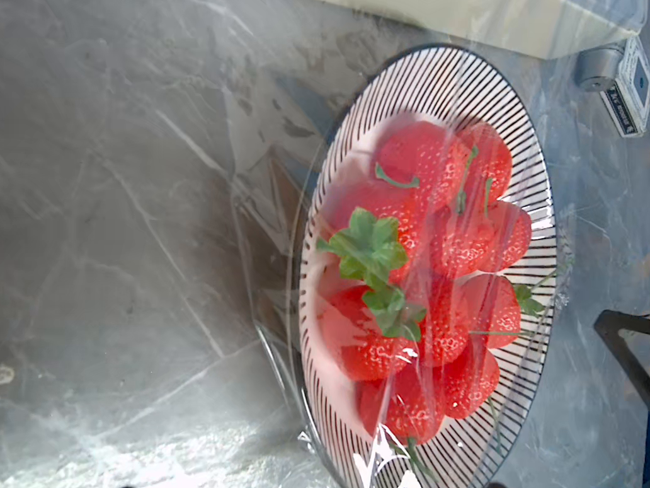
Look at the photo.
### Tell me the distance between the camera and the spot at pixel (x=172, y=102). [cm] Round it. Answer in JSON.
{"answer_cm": 15}

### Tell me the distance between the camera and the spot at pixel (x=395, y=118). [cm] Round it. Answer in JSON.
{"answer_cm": 19}

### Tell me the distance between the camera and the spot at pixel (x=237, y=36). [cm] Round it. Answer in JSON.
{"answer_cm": 16}

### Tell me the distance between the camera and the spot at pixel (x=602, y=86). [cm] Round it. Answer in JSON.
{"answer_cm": 37}

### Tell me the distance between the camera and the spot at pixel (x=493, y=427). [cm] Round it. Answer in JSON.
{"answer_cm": 23}

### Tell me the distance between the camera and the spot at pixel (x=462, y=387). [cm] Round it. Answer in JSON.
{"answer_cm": 20}

